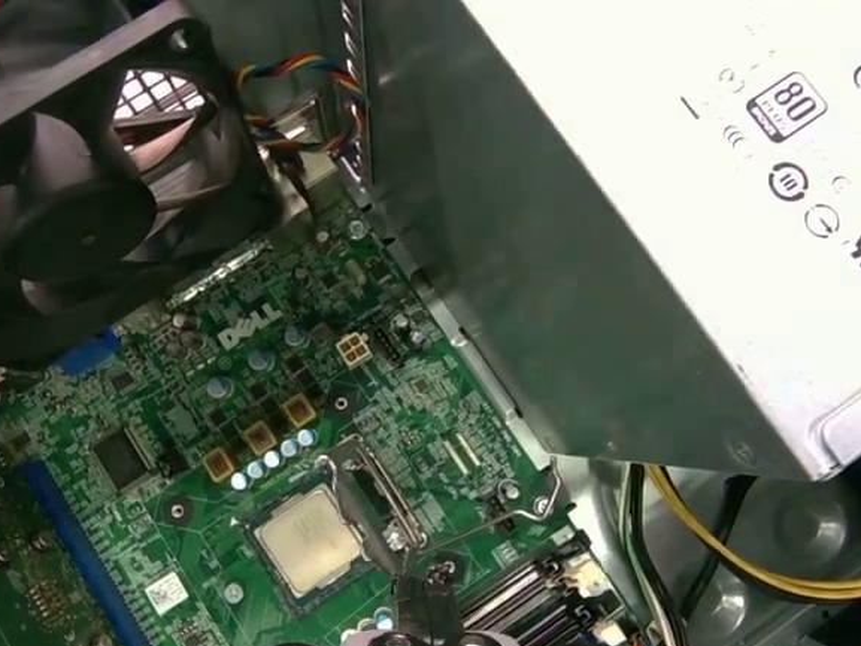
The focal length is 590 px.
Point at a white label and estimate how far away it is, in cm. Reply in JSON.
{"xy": [166, 593], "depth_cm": 22.3}
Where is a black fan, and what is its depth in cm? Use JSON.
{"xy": [60, 212], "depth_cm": 12.6}
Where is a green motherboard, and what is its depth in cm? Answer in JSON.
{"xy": [185, 451], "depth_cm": 23.0}
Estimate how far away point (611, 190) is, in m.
0.096
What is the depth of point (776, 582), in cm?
17.8
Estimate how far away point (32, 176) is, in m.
0.123
